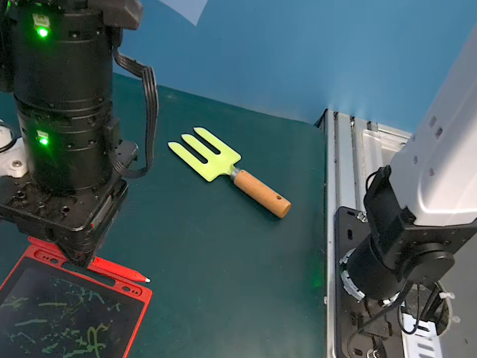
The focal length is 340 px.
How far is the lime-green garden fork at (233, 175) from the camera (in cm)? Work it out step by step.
Actual size ≈ 18.1 cm
Opposite edges: (181, 136), (285, 214)
Size in the image = √((285 - 181)² + (214 - 136)²) = 130 px
Depth = focal length · actual size / size in the image = 340 · 18.1 / 130 = 47.3 cm
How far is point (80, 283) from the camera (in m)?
0.347
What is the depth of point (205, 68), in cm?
54.1
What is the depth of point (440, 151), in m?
0.235
